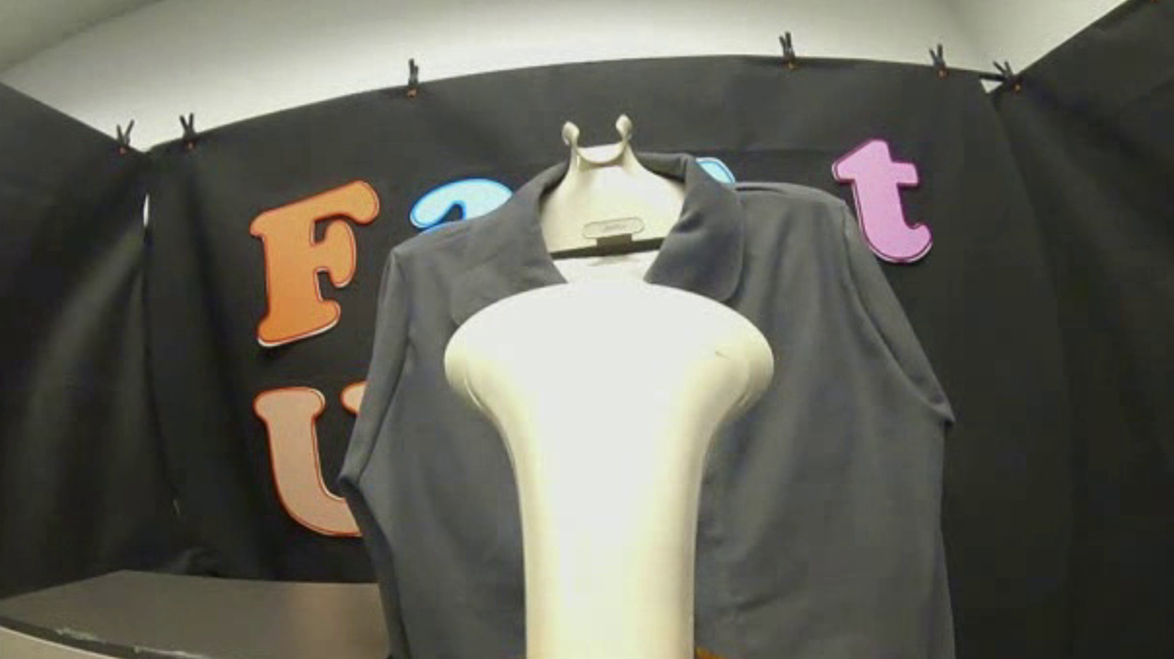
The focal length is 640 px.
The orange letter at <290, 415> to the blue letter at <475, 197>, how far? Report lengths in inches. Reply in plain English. Straight-line distance, the orange letter at <290, 415> to the blue letter at <475, 197>: 22.6in.
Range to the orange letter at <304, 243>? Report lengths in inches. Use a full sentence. The camera's distance to the orange letter at <304, 243> comes out to 42.9in.
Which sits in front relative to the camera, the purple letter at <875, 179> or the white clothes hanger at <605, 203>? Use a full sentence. Comparing the purple letter at <875, 179> with the white clothes hanger at <605, 203>, the nearer to the camera is the white clothes hanger.
